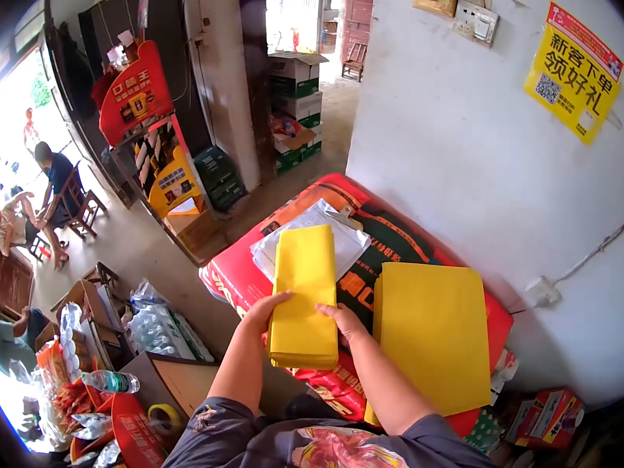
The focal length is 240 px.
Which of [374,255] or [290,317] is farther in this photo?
[374,255]

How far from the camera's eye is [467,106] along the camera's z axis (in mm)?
415

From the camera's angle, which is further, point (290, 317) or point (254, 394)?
point (290, 317)

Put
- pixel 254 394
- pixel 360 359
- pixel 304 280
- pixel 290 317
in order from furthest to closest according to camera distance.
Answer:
pixel 304 280 → pixel 290 317 → pixel 360 359 → pixel 254 394

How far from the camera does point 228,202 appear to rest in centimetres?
174.5

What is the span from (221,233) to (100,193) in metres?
1.473

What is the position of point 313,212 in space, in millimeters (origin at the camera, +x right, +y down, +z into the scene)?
(5, -72, 787)

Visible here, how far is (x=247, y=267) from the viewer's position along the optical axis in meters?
0.690

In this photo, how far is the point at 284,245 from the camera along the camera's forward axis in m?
0.616

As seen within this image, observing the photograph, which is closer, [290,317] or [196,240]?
[290,317]

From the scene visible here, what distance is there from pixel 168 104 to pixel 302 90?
112.8cm

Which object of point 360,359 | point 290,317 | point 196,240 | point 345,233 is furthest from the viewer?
point 196,240

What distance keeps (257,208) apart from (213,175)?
442mm

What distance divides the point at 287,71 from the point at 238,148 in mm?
636

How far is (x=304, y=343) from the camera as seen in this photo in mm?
454

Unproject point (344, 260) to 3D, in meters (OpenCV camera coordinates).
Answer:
(0.096, 0.077, 0.698)

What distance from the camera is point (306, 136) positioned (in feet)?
5.449

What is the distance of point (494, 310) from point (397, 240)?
0.458m

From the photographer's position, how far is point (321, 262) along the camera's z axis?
22.78 inches

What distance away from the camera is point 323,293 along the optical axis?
0.544 m

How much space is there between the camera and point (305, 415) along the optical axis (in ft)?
2.566

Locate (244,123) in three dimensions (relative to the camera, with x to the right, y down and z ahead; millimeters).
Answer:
(-438, -698, 1371)

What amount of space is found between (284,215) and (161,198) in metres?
0.697
